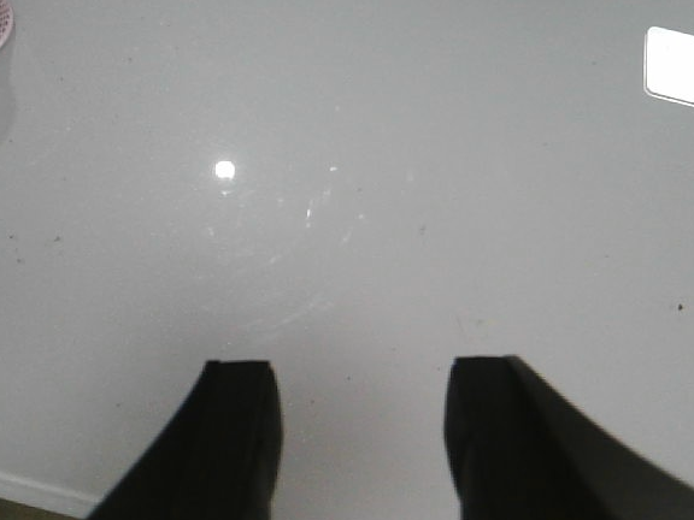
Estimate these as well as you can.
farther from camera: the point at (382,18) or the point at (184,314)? That's the point at (382,18).
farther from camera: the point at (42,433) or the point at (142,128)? That's the point at (142,128).
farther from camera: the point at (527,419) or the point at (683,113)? That's the point at (683,113).
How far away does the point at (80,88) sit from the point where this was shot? The depth is 36.5 centimetres.
